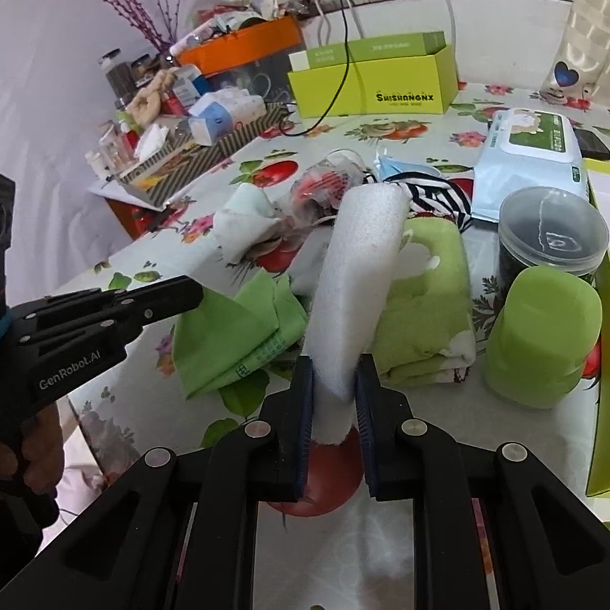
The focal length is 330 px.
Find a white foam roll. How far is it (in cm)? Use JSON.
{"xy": [356, 275], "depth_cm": 11.2}
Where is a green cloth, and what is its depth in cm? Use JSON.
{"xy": [229, 337], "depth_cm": 19.8}
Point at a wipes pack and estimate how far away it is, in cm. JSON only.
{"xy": [530, 148], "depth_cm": 20.0}
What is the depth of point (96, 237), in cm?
95.3
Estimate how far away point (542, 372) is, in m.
0.115
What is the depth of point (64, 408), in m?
0.224
